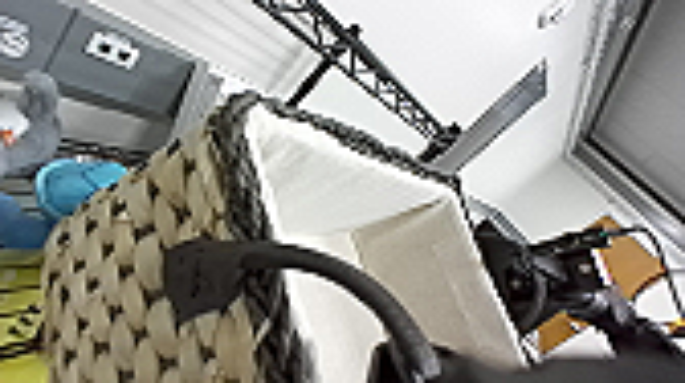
1. Range to point (x=405, y=136)?
Roughly 1.33 metres from the viewpoint.
2. Range to point (x=30, y=201)?
Roughly 0.49 metres from the viewpoint.
3. Range to point (x=18, y=181)?
Roughly 0.49 metres from the viewpoint.
4. Range to point (x=654, y=128)?
Roughly 2.62 metres from the viewpoint.
5. Range to point (x=678, y=213)?
Roughly 3.19 metres from the viewpoint.
6. Range to point (x=666, y=79)?
Roughly 2.15 metres from the viewpoint.
